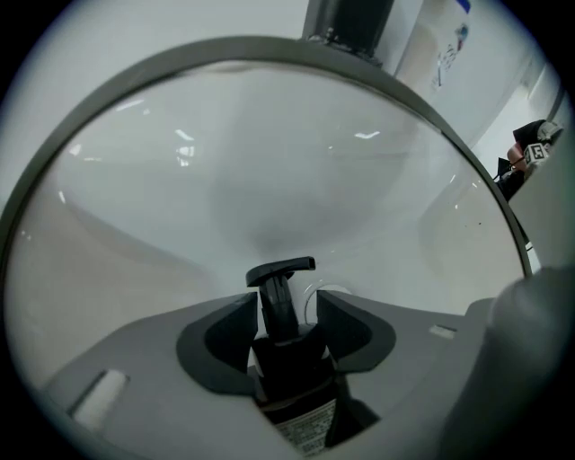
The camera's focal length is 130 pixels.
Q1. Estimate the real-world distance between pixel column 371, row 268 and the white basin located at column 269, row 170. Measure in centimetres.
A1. around 14.0 cm

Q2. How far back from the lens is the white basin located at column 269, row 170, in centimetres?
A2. around 12.0 cm

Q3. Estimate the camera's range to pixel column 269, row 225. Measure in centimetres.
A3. around 11.9 cm

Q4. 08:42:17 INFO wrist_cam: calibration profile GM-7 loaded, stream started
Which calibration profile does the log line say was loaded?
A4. Profile GM-7

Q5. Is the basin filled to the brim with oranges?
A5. No, there are no oranges in it.

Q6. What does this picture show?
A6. A gripper's fingers close around a dark pump-top bottle in front of a large, glossy white basin with a dark rim.

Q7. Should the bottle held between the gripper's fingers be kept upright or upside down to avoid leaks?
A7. Upright

